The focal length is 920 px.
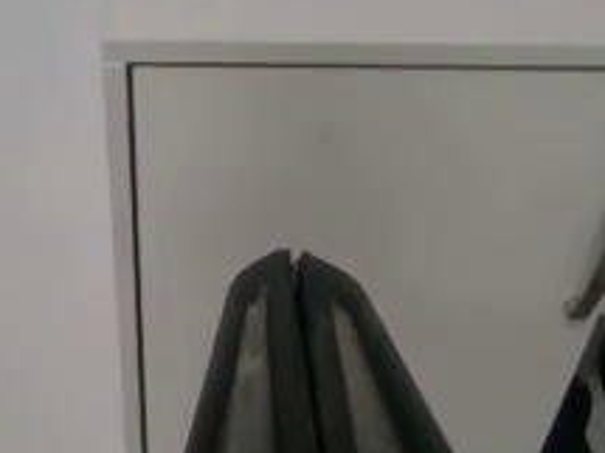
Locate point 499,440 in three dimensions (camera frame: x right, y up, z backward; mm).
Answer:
(106, -116, -498)

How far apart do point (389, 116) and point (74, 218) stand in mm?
391

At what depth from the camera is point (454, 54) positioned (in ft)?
1.120

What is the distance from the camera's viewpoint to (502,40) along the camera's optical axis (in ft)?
1.132

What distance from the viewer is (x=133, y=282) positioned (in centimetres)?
37.1

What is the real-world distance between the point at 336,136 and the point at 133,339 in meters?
0.124

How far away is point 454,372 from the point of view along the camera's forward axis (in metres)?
0.453

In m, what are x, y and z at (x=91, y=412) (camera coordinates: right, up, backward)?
(-0.193, -0.170, -0.817)

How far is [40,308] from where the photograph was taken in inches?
28.82

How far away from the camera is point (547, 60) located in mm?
350

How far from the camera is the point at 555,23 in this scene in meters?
0.360

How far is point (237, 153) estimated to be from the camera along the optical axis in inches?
13.67

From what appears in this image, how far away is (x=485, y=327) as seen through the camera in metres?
0.435

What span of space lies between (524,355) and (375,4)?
0.633 ft

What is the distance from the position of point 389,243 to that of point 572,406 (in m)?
0.383

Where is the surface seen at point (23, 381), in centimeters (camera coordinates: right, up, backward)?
(-24.6, -13.6, -78.3)
